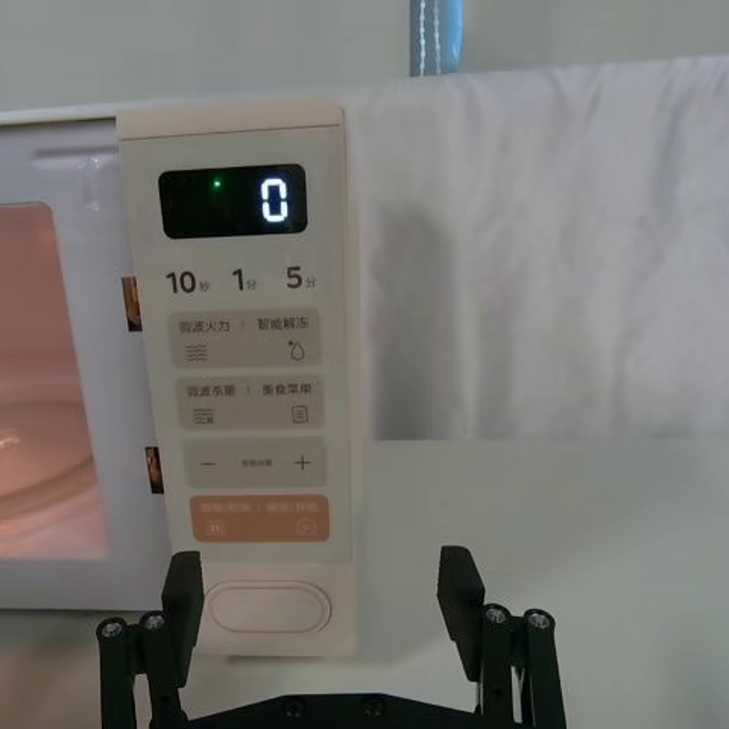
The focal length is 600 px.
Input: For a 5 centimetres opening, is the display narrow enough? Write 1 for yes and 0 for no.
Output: 1
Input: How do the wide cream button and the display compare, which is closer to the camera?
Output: display
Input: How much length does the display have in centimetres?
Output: 5.3
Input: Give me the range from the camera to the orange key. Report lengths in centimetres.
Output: 25.5
